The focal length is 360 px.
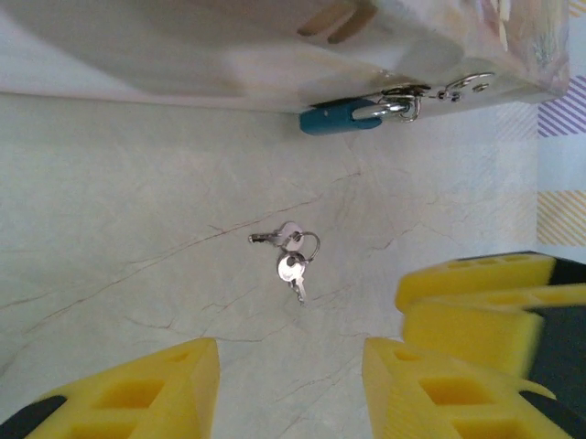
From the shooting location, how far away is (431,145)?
0.270 metres

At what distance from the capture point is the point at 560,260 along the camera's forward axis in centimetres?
14.4

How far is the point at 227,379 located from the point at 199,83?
0.359 ft

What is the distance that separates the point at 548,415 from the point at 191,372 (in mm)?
62

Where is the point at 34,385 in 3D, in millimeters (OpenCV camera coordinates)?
(-69, 45, 96)

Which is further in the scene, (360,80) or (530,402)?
(360,80)

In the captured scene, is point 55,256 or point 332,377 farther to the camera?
point 332,377

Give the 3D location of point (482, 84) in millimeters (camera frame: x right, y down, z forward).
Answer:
(68, -47, 124)

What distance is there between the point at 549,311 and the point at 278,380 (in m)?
0.111

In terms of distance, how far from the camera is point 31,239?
0.095 metres

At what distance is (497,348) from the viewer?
3.67 inches

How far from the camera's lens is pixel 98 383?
67 mm

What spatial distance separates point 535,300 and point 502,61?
71mm

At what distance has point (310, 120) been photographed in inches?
6.03

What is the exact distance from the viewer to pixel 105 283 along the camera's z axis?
4.28 inches

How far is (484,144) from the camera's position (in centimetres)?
35.8
